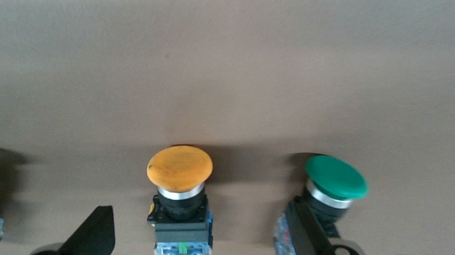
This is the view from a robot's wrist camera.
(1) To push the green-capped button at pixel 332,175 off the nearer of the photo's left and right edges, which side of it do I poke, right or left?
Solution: left
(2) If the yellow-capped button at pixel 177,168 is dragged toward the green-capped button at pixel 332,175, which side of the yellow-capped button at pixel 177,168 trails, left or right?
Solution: left
